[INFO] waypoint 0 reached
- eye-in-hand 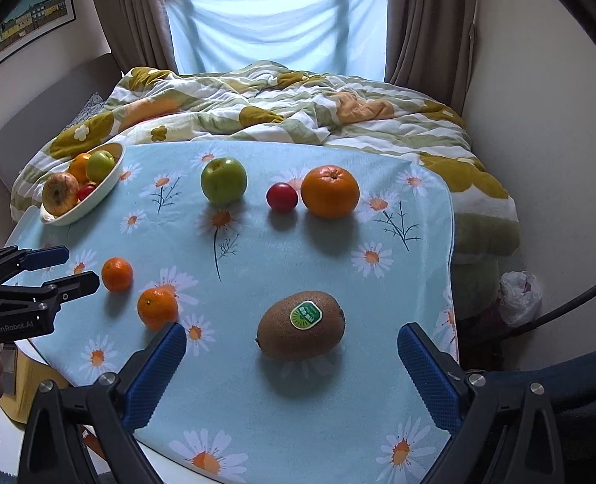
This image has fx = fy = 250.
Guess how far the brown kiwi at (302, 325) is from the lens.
approx. 16.2 centimeters

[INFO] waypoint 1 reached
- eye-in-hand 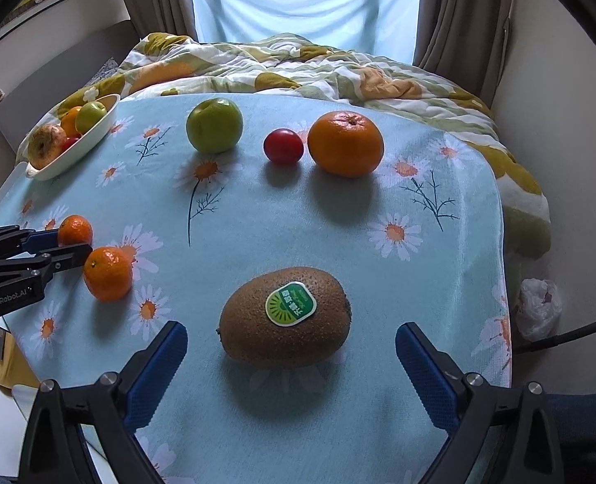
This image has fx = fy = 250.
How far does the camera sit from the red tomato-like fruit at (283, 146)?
approx. 19.0 centimeters

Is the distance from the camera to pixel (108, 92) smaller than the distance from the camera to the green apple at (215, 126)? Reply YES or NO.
NO

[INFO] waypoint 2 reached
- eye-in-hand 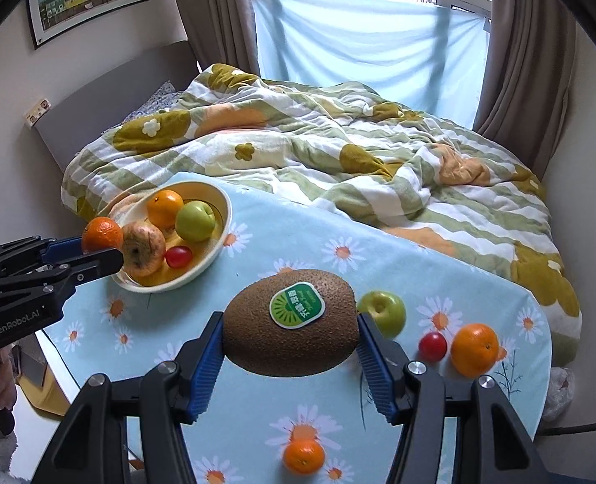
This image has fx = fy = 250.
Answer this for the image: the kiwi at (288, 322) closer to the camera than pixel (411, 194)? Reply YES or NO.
YES

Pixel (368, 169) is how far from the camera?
approx. 65.8 centimeters

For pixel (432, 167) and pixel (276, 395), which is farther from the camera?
pixel (432, 167)

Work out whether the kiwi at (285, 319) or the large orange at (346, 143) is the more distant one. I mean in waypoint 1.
the large orange

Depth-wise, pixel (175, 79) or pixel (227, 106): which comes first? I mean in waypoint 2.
pixel (227, 106)

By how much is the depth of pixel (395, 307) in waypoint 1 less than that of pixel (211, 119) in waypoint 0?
59.9 centimeters

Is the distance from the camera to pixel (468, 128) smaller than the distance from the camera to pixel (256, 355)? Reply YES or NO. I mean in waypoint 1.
NO

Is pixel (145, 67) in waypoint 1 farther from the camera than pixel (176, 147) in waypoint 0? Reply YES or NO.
YES

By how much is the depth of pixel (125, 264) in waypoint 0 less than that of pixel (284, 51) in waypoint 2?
102.0 centimeters

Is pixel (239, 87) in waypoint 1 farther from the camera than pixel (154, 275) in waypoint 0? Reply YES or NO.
YES

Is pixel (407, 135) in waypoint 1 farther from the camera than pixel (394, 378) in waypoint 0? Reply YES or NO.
YES

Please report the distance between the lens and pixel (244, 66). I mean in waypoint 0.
approx. 128.3 centimeters

